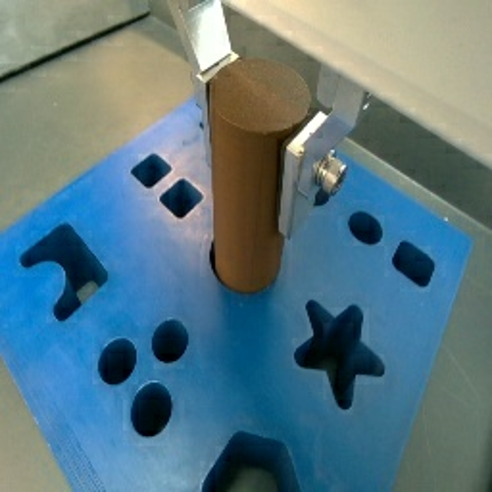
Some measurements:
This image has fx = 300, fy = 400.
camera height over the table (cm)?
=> roughly 19.8 cm
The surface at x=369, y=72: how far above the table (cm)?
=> roughly 16.2 cm
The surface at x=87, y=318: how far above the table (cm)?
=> roughly 5.1 cm
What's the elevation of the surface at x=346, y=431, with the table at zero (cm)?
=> roughly 5.2 cm
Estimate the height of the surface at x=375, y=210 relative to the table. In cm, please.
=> roughly 5.1 cm
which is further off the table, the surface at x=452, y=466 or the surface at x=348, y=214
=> the surface at x=348, y=214
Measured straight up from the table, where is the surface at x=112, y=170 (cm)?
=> roughly 5.0 cm
